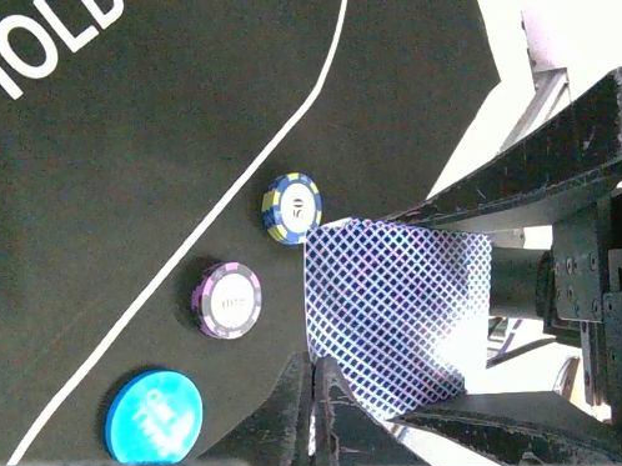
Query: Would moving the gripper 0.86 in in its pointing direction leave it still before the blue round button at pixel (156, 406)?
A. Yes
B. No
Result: A
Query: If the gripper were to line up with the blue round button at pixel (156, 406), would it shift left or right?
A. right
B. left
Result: B
